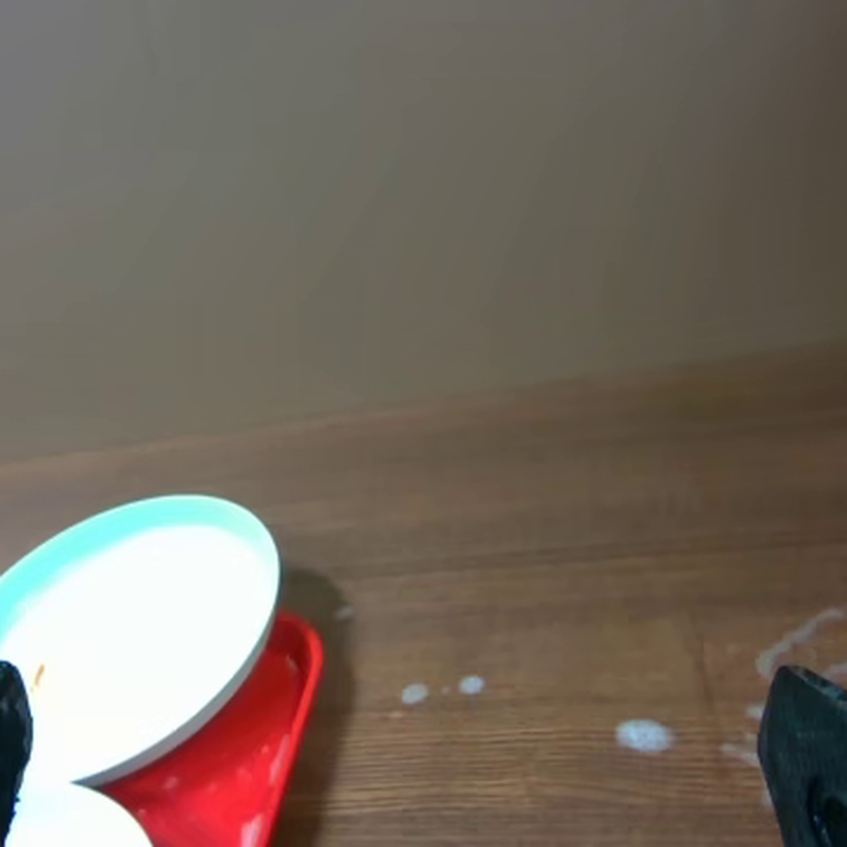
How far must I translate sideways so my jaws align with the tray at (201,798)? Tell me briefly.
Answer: It's 82 mm to the left.
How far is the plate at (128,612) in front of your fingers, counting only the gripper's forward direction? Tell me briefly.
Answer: That'd be 267 mm.
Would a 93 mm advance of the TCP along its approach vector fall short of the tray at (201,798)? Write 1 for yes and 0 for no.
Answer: 1
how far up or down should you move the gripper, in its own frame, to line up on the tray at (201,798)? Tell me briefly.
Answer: Should be 203 mm down.
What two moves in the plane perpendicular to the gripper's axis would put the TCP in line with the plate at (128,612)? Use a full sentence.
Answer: Move the gripper 150 mm to the left and 200 mm down.
